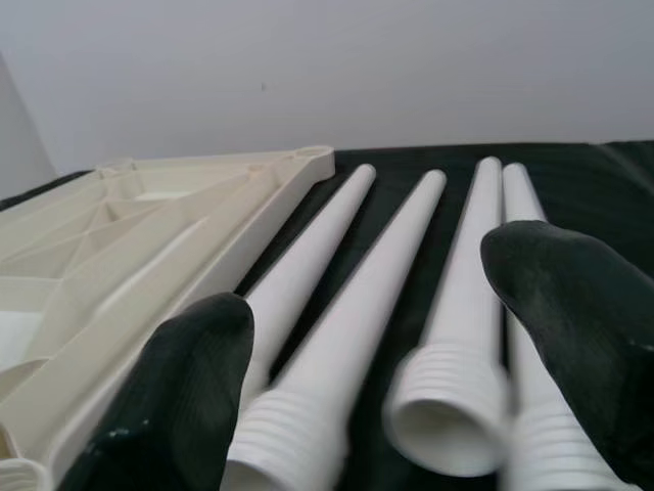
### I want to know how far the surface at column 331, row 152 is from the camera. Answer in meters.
Roughly 0.494 m

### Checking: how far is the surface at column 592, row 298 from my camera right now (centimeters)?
Roughly 6.4 cm

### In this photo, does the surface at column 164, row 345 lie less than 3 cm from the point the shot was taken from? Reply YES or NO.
NO

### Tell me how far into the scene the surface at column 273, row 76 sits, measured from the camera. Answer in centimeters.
Roughly 61.2 cm

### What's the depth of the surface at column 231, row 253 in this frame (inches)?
Roughly 10.5 in

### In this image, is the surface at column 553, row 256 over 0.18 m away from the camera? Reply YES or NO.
NO

